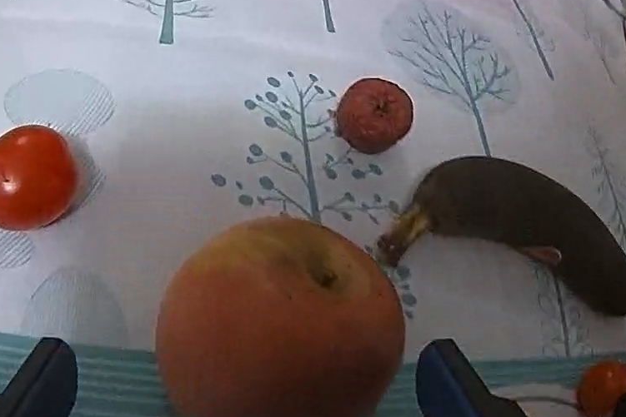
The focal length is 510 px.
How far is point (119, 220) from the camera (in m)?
0.176
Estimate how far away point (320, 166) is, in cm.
20.7
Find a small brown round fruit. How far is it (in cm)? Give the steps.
Pixel: (375, 111)
Edge pixels: (346, 91), (401, 138)
Span in pixels = sqrt((401 - 346)**2 + (138 - 91)**2) = 72 px
Physical span ~ 2.9 cm
Distance from the camera = focal length * physical span / span in pixels = 510 * 2.9 / 72 = 20.5 cm
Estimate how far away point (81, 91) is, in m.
0.195
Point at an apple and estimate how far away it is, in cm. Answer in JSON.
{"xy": [277, 325], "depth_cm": 11.6}
